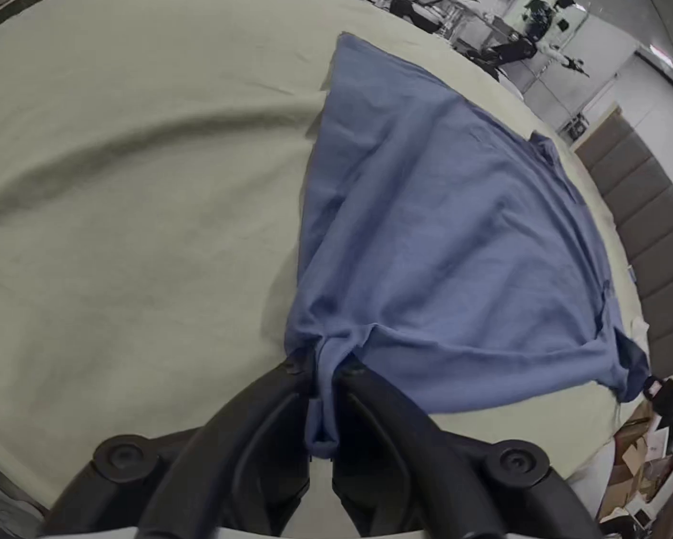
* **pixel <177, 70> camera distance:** 14.6 cm.
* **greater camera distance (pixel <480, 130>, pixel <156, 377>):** Pixel <480, 130>.
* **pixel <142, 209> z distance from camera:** 10.4 cm.
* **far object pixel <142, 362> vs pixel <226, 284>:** Pixel <226, 284>.
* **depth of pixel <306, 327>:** 11.4 cm.
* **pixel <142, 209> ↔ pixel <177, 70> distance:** 13.6 cm.
